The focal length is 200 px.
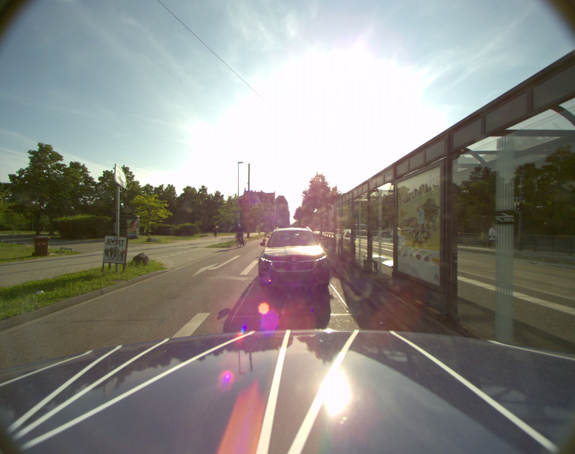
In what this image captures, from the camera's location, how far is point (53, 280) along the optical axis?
19.3 feet

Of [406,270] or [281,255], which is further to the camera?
[281,255]

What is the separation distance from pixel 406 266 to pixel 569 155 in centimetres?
260

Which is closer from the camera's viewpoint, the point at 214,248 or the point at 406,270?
the point at 406,270

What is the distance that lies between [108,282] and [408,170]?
814 cm

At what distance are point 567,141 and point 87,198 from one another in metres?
54.6

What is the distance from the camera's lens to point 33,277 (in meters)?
6.35

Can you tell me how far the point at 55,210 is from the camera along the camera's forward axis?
3048 centimetres

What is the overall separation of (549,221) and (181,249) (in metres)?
33.0

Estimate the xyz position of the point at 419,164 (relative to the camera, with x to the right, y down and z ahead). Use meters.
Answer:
(2.08, -1.02, 3.19)

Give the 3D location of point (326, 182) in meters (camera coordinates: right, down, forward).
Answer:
(3.21, -3.94, 17.03)

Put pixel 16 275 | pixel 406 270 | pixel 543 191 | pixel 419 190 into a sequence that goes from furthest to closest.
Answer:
pixel 543 191 > pixel 16 275 > pixel 406 270 > pixel 419 190

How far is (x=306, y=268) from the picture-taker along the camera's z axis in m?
4.46

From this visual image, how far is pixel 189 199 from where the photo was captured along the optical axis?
170ft

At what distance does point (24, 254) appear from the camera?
11.0 m

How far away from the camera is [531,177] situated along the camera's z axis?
18.0 metres

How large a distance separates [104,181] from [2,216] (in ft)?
101

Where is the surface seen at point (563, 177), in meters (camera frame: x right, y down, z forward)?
(24.83, -4.65, 18.22)

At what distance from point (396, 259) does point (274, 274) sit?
2.45 meters

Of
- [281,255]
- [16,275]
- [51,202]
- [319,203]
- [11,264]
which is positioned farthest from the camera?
[51,202]

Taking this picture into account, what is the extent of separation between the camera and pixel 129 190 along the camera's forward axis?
127 ft

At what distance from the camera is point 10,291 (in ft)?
16.5

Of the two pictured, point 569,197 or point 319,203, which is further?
point 569,197
